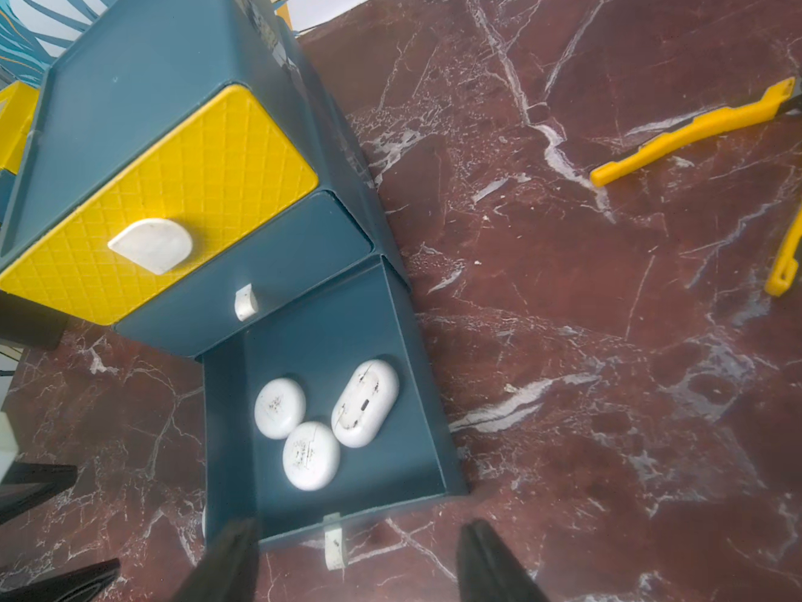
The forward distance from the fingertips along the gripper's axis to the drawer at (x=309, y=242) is 19.6 cm.
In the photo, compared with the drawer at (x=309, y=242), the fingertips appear lower.
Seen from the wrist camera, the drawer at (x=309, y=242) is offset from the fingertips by 3.1 cm to the left.
